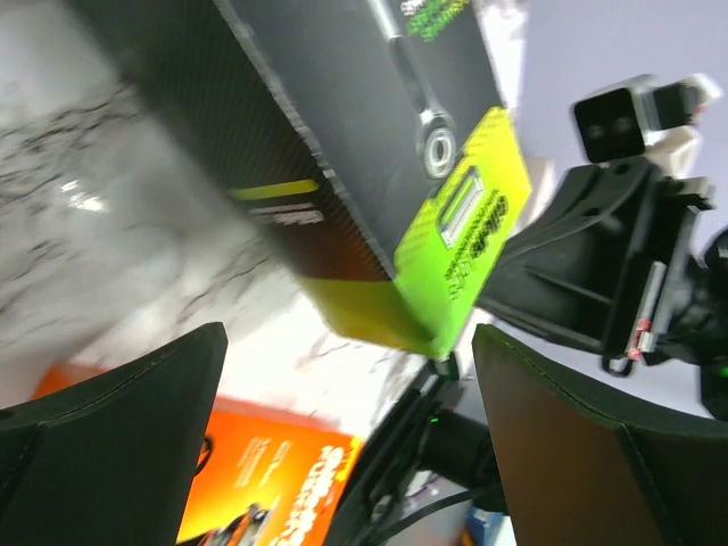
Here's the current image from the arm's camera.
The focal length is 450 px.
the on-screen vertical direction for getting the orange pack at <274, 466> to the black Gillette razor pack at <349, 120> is up
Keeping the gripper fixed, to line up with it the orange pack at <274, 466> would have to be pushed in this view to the right.
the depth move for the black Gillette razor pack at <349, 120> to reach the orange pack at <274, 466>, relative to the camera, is farther
